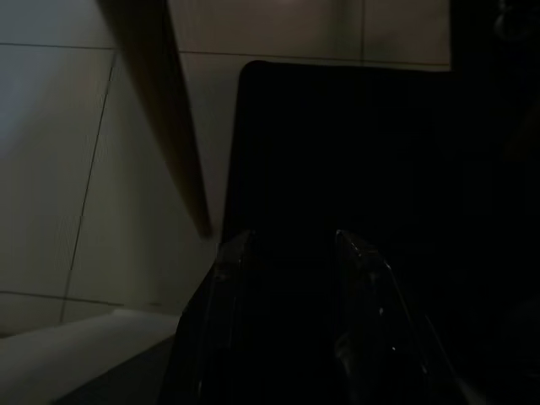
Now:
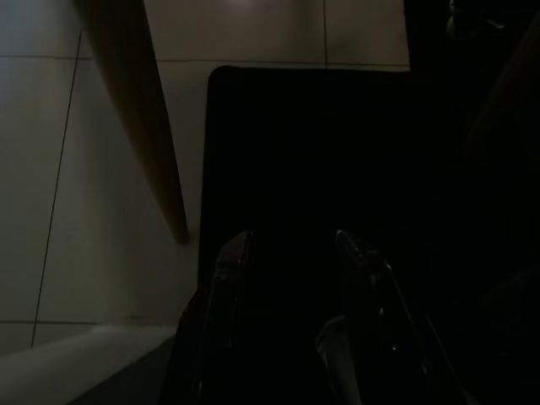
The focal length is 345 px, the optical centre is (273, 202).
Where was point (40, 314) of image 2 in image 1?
[70, 292]
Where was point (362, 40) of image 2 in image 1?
[401, 38]
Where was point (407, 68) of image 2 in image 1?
[448, 68]
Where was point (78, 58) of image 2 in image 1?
[116, 48]
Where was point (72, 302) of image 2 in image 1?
[99, 284]
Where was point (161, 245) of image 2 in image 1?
[184, 235]
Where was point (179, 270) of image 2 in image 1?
[200, 261]
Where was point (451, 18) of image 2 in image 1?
[501, 16]
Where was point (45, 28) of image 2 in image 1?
[90, 19]
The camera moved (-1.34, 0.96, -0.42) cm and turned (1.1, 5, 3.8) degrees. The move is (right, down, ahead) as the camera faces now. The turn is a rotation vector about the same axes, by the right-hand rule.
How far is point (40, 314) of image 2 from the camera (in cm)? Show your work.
Match in image 1: (70, 292)
Lens distortion: small
Without the rotation = (70, 292) rotated by (-1.1, -5, -3.8) degrees = (33, 320)
Disparity in x = 33 − 40 = -7 px, too small to triangulate
Depth ≈ 69.4 cm
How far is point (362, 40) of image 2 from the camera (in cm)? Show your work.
Match in image 1: (401, 38)
Lens distortion: small
Without the rotation = (401, 38) rotated by (-1.1, -5, -3.8) degrees = (356, 43)
Disparity in x = 356 − 362 = -6 px, too small to triangulate
Depth ≈ 84.5 cm
